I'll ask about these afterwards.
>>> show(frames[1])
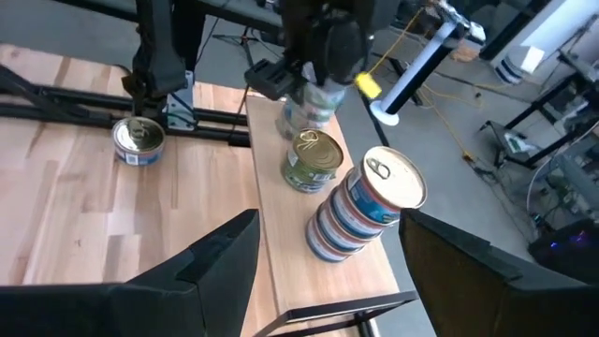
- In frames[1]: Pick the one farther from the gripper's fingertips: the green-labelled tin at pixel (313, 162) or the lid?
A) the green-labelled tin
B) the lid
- A) the green-labelled tin
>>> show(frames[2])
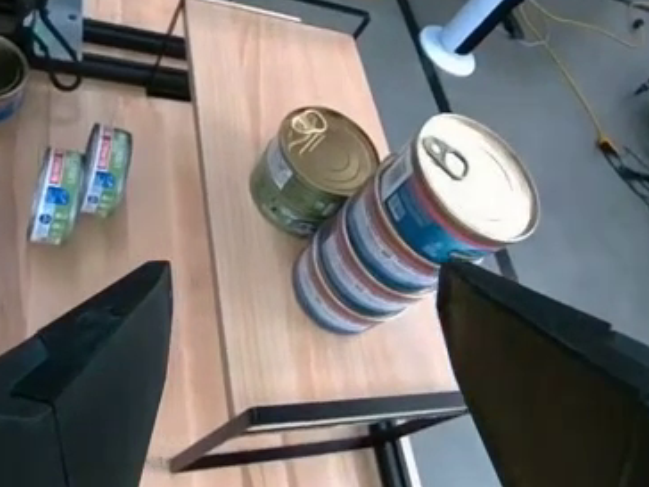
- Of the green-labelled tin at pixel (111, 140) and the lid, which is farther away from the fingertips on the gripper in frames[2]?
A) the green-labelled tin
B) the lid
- A) the green-labelled tin
